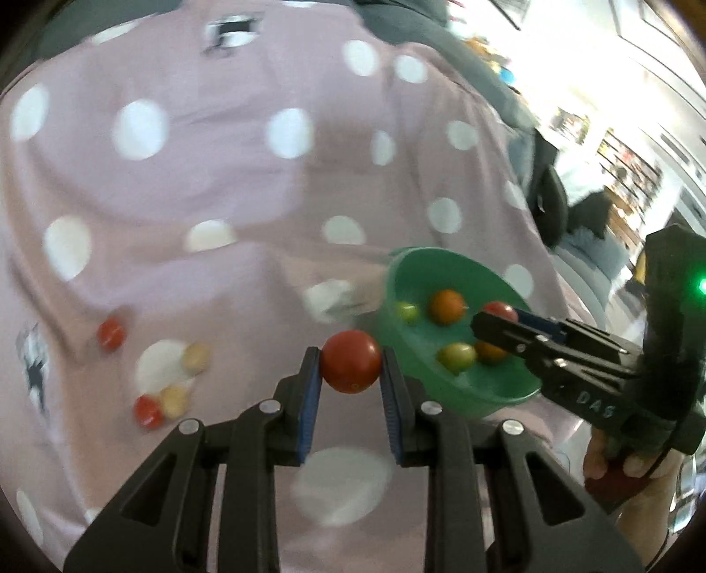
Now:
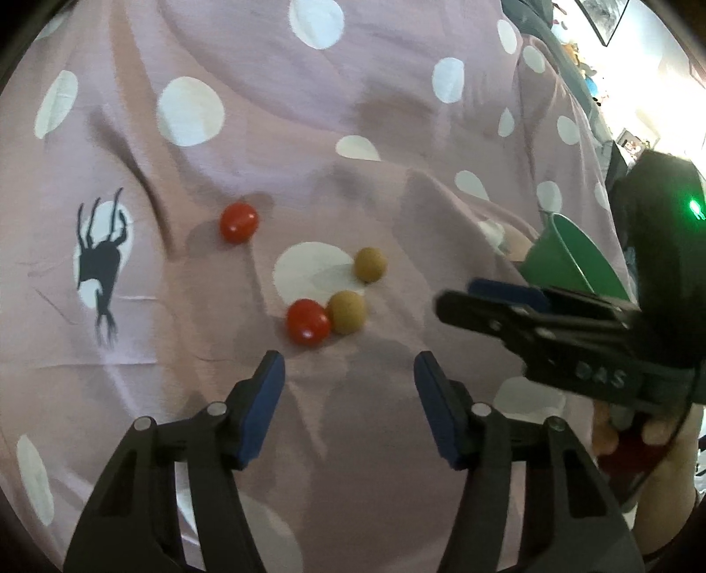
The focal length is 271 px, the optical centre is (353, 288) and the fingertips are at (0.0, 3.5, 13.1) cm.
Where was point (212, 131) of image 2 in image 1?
[83, 261]
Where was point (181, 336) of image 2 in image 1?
[82, 424]
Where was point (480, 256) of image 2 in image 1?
[303, 327]
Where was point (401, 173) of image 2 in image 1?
[240, 253]
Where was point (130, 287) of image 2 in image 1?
[51, 393]
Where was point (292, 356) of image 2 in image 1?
[142, 436]
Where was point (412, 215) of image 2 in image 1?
[247, 295]
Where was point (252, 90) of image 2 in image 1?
[111, 208]
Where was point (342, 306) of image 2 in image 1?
[170, 397]
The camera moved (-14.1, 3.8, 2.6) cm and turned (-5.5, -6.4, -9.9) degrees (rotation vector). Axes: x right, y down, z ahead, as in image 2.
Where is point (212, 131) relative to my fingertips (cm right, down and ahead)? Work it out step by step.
Match in image 1: (83, 261)
Lens distortion: too large to triangulate
Depth ≈ 17.6 cm
Right of the camera ≈ -11.7 cm
Down from the camera ≈ -13.1 cm
Offset = (right, down, depth) - fingertips = (-11.7, -13.1, 17.6) - (0.0, 3.5, 13.1) = (-11.7, -16.6, 4.5) cm
Would the fingertips close on that exact spot? no
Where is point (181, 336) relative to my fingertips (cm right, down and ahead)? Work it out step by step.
Match in image 1: (82, 424)
Lens distortion: too large to triangulate
Depth ≈ 12.8 cm
Right of the camera ≈ -9.7 cm
Down from the camera ≈ 2.7 cm
Offset = (right, down, depth) - fingertips = (-9.7, 2.7, 12.8) - (0.0, 3.5, 13.1) = (-9.7, -0.8, -0.3) cm
Would the fingertips close on that exact spot? no
